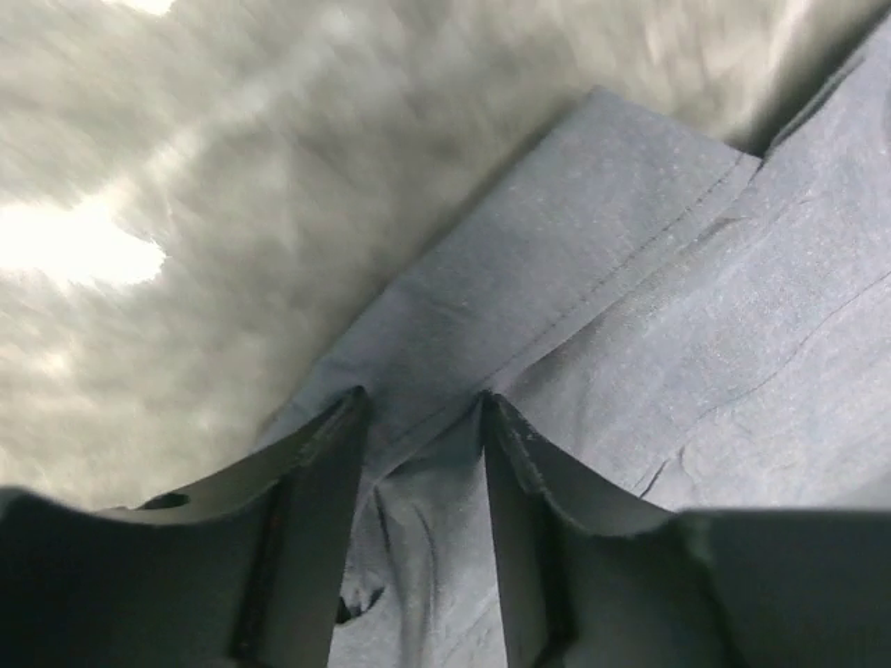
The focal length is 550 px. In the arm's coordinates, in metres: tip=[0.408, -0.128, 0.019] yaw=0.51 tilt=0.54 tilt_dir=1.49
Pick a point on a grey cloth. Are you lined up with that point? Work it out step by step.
Grey cloth: at (673, 295)
Going straight down, the gripper lands at: (421, 402)
Gap right in the picture ~ 0.077 m
Gap up in the picture ~ 0.022 m
Picture right, in the arm's axes = (cos(yaw), sin(yaw)) = (cos(0.51), sin(0.51)) = (0.873, 0.488)
Picture up, in the arm's axes = (-sin(yaw), cos(yaw)) = (-0.488, 0.873)
Move = gap right * picture right + gap up * picture up = 0.077 * (0.873, 0.488) + 0.022 * (-0.488, 0.873) = (0.056, 0.057) m
Target = tip + move = (0.408, -0.128) + (0.056, 0.057) = (0.464, -0.071) m
Length of the move = sqrt(0.056**2 + 0.057**2) = 0.080 m
Lined up (within 0.02 m)? 0.080 >= 0.02, so no
